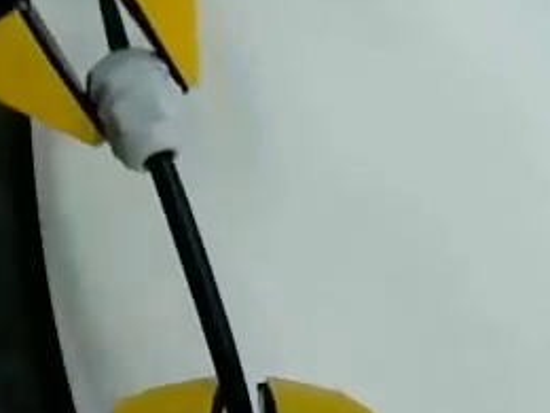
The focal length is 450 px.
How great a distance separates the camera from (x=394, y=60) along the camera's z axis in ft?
1.029

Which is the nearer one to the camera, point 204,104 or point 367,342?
point 367,342

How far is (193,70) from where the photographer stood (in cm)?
11.6

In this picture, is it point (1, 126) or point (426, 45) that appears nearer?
point (1, 126)

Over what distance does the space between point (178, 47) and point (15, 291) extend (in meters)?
0.150

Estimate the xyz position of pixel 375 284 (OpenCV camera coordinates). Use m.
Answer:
(0.051, 0.040, 0.222)

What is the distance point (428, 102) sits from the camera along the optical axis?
0.300 metres

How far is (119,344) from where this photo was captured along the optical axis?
0.179 m

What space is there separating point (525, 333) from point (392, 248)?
102 mm

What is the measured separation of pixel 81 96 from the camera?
10.7 cm

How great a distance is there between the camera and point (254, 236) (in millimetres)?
220

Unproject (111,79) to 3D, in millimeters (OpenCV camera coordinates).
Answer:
(-42, -32, 105)

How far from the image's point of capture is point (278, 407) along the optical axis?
92mm

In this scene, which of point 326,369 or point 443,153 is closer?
point 326,369

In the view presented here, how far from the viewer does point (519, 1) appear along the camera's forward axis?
1.457 feet

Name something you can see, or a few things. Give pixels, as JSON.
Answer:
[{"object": "cable", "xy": [191, 255]}]

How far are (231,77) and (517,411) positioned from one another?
261 millimetres

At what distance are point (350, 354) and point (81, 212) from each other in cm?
14.6
